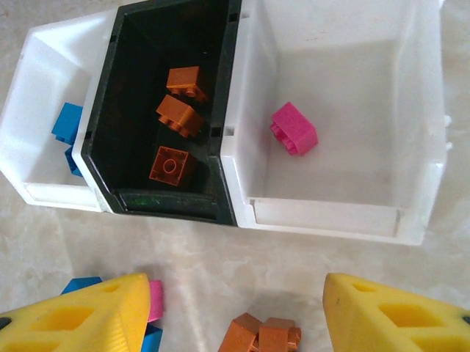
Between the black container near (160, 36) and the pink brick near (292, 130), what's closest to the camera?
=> The pink brick.
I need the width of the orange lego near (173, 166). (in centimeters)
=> 3.7 cm.
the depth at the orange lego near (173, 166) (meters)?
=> 0.267 m.
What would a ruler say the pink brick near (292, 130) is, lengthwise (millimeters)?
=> 40 mm.
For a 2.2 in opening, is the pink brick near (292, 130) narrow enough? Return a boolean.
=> True
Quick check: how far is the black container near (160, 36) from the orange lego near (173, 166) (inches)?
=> 4.9 in.
